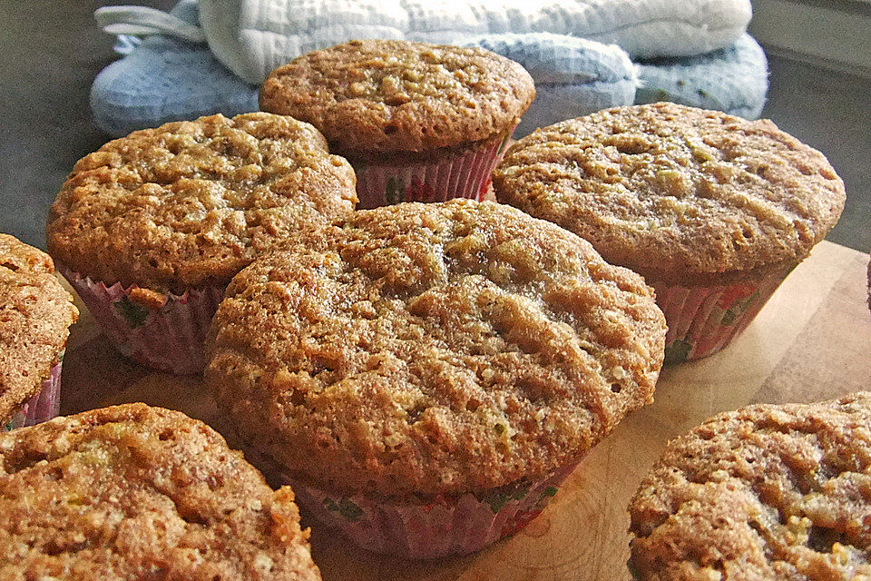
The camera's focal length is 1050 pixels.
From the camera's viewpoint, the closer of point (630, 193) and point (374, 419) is point (374, 419).
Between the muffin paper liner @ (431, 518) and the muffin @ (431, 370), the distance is 27 mm.
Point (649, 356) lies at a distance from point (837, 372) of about 78 mm.
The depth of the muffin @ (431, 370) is 184 mm.
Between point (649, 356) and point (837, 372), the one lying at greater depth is point (837, 372).
